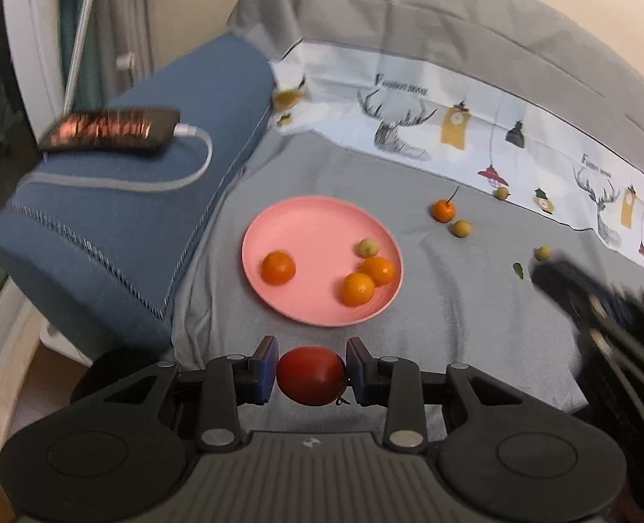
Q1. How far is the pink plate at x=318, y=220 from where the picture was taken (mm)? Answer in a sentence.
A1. The camera is separated from the pink plate at x=318, y=220 by 452mm.

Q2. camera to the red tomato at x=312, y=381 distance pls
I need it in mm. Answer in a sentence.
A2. By my estimate, the red tomato at x=312, y=381 is 122mm from the camera.

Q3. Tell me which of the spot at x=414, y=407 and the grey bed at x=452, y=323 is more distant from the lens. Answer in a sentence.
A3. Between the spot at x=414, y=407 and the grey bed at x=452, y=323, the more distant from the lens is the grey bed at x=452, y=323.

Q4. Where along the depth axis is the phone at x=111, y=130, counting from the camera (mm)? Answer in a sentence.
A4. The phone at x=111, y=130 has a depth from the camera of 261mm.

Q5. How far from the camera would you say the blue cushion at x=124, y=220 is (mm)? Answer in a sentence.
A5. The camera's distance to the blue cushion at x=124, y=220 comes out to 241mm.

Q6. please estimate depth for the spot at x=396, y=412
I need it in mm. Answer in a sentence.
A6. The z-distance from the camera to the spot at x=396, y=412 is 70mm.

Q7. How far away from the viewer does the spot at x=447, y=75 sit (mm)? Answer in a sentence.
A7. Along the camera's viewing axis, the spot at x=447, y=75 is 591mm out.

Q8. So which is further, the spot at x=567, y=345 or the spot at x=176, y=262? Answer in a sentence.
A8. In terms of distance to the camera, between the spot at x=567, y=345 and the spot at x=176, y=262 the larger belongs to the spot at x=567, y=345.

